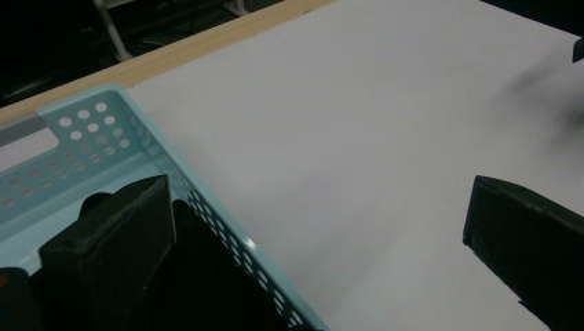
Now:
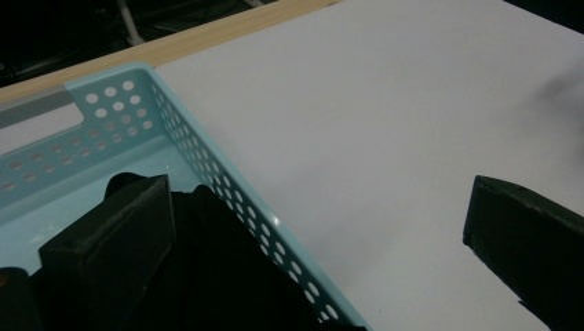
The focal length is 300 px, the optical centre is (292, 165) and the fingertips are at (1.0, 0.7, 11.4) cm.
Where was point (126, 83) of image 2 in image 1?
[98, 105]
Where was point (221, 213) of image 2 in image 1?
[194, 226]
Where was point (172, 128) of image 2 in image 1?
[147, 146]
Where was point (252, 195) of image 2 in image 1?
[219, 208]
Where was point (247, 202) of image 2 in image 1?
[214, 215]
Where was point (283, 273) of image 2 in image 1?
[255, 283]
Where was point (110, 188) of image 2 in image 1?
[85, 208]
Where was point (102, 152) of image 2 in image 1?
[81, 173]
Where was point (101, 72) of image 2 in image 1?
[74, 95]
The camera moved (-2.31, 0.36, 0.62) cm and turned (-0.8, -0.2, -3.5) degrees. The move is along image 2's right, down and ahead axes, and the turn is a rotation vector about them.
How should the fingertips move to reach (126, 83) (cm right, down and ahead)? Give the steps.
Match in image 1: (98, 105)
Lens distortion: small
Corrected for the turn = (98, 105) rotated by (0.8, 0.2, 3.5) degrees = (103, 89)
Shift in x = 103 − 126 = -23 px
Pixels from centre = 103 − 292 = -189 px
Depth = (focal length × move right − pixels from centre × move ahead) ÷ shift = (300 × (-2.31) − (-189) × 0.62) ÷ (-23) = (-693 − (-117.18)) ÷ (-23) = -575.82 ÷ (-23) = 25.0 cm
Right of the camera ≈ -14.0 cm
Down from the camera ≈ -6.9 cm
From the fingertips = (right, down, depth) − fingertips = (-14.0, -6.9, 25.0) − (1.0, 0.7, 11.4) = (-15.0, -7.6, 13.6) cm
Would the fingertips close on that exact spot? no
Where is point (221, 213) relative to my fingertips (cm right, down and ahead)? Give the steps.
Match in image 1: (194, 226)
Lens distortion: small
Corrected for the turn = (194, 226) rotated by (0.8, 0.2, 3.5) degrees = (192, 216)
Shift in x = 192 − 221 = -29 px
Pixels from centre = 192 − 292 = -100 px
Depth = (focal length × move right − pixels from centre × move ahead) ÷ shift = (300 × (-2.31) − (-100) × 0.62) ÷ (-29) = (-693 − (-62)) ÷ (-29) = -631 ÷ (-29) = 21.8 cm
Right of the camera = (x − centre x) × depth ÷ focal length = (221 − 292) × 21.8 ÷ 300 = -5.2 cm
Down from the camera = (y − centre y) × depth ÷ focal length = (213 − 165) × 21.8 ÷ 300 = 3.5 cm
From the fingertips = (right, down, depth) − fingertips = (-5.2, 3.5, 21.8) − (1.0, 0.7, 11.4) = (-6.2, 2.8, 10.4) cm
Would the fingertips close on that exact spot? no
